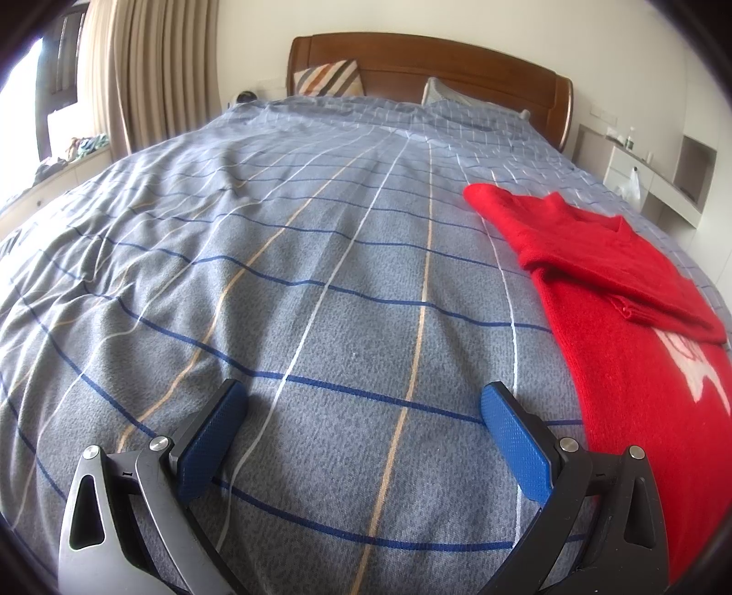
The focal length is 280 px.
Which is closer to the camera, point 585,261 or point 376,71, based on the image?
point 585,261

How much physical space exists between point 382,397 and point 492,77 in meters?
1.876

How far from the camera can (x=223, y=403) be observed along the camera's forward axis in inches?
3.14

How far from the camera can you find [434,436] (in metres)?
0.086

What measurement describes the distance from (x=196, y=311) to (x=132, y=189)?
31.0cm

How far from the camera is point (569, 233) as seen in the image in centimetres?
23.7

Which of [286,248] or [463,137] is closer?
[286,248]

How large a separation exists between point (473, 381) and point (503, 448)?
3.2 cm

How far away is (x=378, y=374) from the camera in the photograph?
0.341ft

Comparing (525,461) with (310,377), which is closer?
(525,461)

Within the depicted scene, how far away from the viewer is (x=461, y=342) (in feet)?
0.385

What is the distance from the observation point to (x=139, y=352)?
101 mm

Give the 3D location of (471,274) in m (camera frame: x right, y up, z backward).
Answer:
(0.065, 0.017, -0.157)

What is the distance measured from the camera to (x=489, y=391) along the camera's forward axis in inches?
3.56

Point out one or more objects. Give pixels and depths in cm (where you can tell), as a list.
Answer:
- bed cover (320, 284): 14.2 cm
- red sweater (636, 366)

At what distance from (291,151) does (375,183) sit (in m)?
0.186

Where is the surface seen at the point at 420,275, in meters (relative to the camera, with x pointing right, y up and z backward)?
(0.032, 0.015, -0.153)

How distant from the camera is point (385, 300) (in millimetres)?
136
